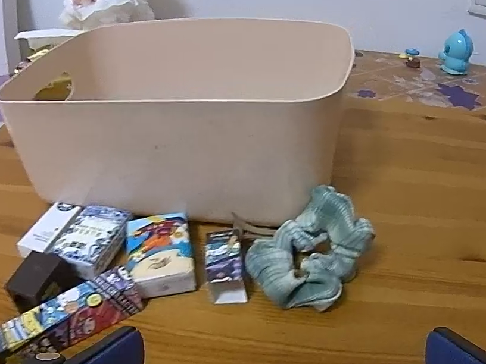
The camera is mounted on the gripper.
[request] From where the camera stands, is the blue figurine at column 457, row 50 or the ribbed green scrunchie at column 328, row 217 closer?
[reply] the ribbed green scrunchie
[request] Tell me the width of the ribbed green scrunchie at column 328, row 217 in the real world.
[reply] 7.7 cm
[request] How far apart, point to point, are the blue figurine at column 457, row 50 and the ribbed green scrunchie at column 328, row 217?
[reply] 45.3 cm
